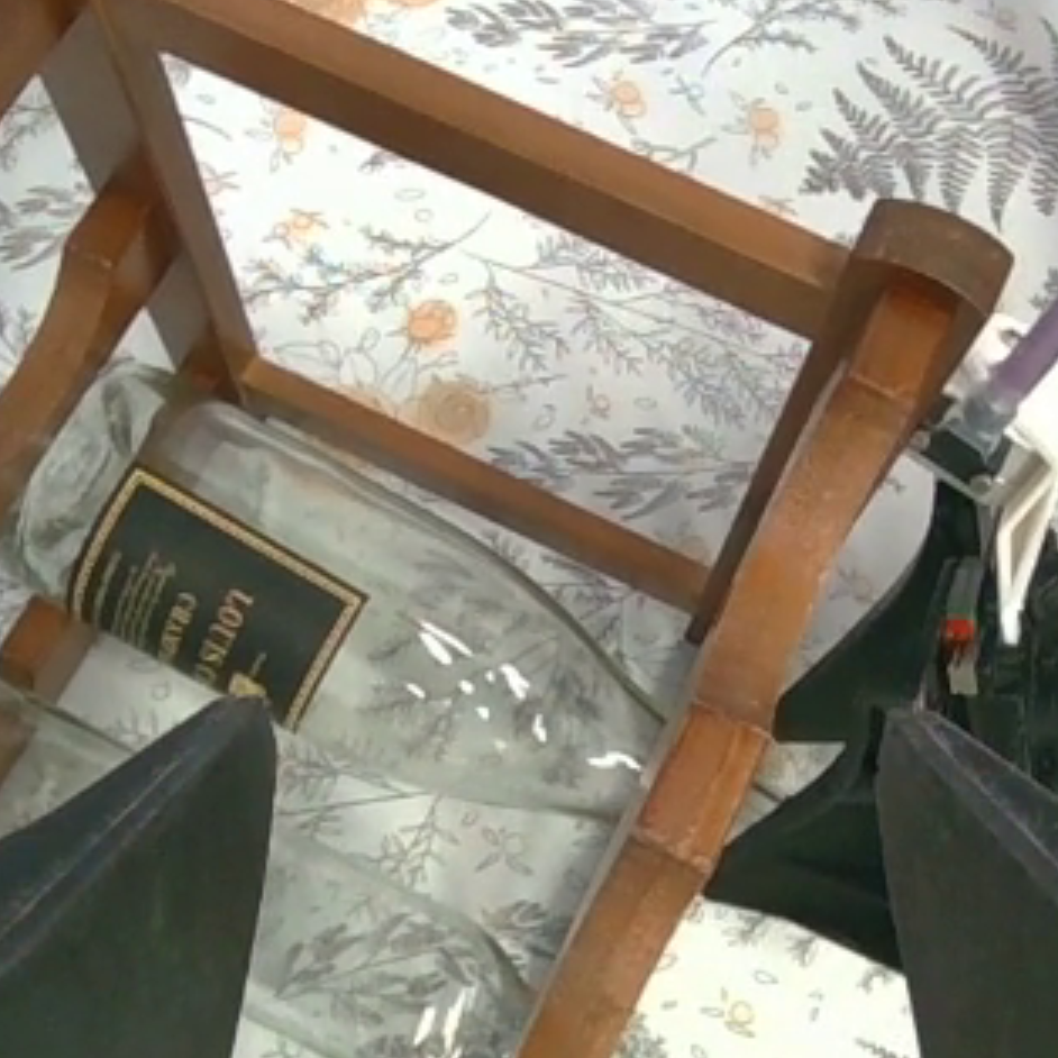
To grasp the black label at [183, 584], the gripper must open about 0.05 meters.
Measured from the camera, the wine rack at [55, 1] is 0.32 meters away.
A straight line from the black label at [183, 584] to the wine rack at [55, 1] would be 0.18 meters long.
A ruler laid along the black label at [183, 584] would read about 0.08 meters.
From the lens, the black label at [183, 584] is about 0.43 meters away.
